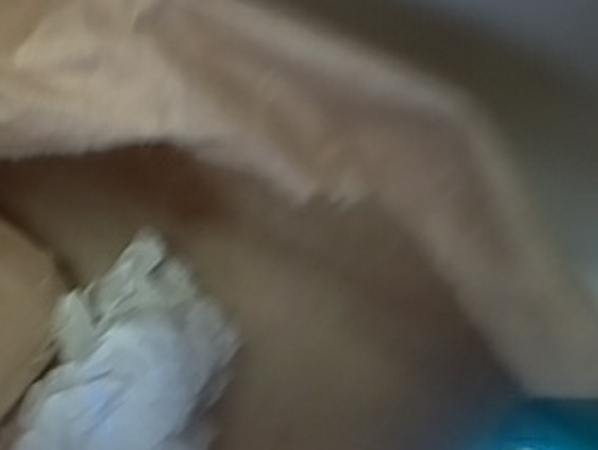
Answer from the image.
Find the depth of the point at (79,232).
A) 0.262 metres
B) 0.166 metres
B
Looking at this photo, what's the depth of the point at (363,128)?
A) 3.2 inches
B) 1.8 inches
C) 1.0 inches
A
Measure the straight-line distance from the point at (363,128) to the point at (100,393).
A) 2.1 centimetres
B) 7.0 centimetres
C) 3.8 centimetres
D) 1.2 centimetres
B
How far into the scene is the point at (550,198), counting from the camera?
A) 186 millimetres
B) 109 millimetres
A
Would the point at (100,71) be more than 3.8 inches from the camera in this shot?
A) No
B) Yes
A
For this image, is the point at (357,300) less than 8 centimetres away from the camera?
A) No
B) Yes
A
